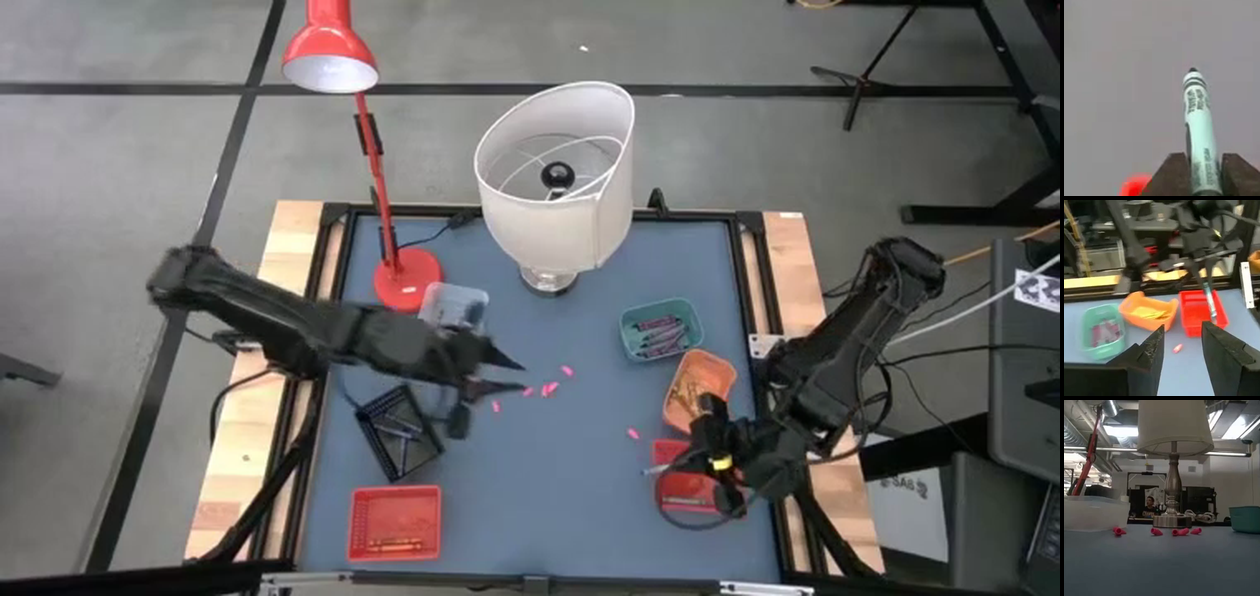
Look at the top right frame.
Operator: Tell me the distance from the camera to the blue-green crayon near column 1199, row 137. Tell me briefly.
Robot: About 11.1 cm from the camera.
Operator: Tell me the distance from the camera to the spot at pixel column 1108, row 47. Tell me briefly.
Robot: About 30.8 cm from the camera.
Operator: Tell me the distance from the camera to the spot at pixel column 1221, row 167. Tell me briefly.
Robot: About 9.9 cm from the camera.
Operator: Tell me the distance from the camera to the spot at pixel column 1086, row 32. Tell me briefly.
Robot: About 31.9 cm from the camera.
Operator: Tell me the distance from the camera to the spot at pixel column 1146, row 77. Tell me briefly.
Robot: About 29.0 cm from the camera.
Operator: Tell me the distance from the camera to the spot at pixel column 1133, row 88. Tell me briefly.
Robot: About 29.0 cm from the camera.
